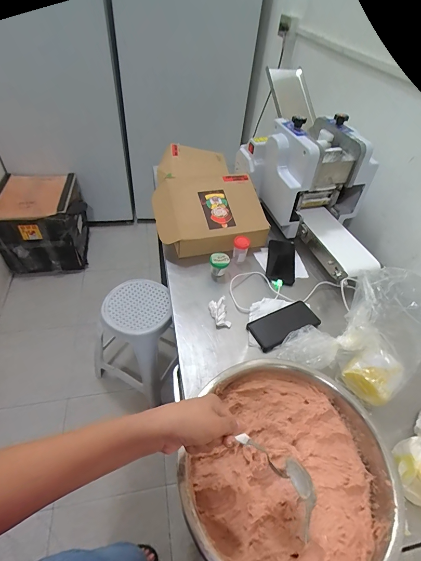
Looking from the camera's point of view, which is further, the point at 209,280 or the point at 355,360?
the point at 209,280

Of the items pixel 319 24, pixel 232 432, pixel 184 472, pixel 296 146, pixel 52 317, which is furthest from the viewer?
pixel 52 317

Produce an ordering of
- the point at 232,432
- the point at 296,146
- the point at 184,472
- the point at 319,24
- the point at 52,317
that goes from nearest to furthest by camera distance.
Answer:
the point at 232,432, the point at 184,472, the point at 296,146, the point at 319,24, the point at 52,317

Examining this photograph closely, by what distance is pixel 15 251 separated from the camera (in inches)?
63.49

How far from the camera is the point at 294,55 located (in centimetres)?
123.9

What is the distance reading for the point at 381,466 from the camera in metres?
0.418

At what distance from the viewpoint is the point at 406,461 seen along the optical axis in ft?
1.537

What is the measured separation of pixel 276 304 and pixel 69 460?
539 mm

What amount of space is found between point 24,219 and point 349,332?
1.545 metres

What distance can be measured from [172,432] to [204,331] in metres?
0.366

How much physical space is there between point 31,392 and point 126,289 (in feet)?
2.285

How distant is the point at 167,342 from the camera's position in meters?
1.373

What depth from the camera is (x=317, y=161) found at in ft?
2.426

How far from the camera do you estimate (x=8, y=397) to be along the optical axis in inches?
52.13

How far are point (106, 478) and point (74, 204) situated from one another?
4.199 ft

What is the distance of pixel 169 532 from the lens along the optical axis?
1.039 metres

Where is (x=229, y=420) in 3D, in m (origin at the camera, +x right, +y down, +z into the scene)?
(0.023, 0.166, 0.359)

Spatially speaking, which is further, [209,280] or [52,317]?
[52,317]

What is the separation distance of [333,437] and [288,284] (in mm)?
405

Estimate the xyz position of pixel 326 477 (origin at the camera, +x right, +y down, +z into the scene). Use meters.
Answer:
(0.165, 0.281, 0.431)

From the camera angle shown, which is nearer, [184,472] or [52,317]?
[184,472]

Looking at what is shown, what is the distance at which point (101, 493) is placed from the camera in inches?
43.03

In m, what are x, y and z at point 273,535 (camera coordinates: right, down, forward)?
(0.080, 0.328, 0.388)
